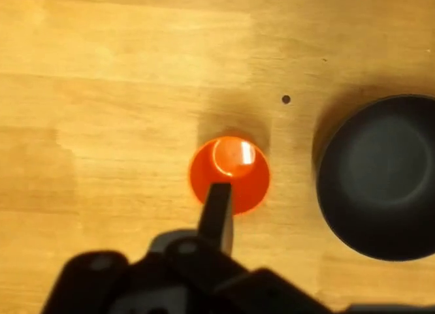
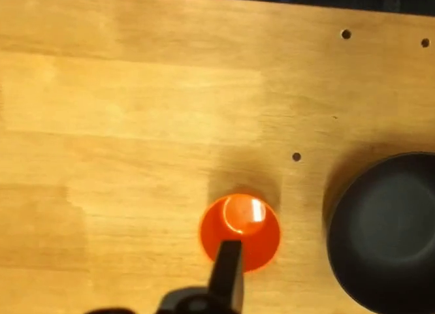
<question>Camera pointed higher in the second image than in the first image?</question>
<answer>yes</answer>
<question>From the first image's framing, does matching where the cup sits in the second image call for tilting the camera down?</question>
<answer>no</answer>
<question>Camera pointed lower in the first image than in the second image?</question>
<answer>yes</answer>
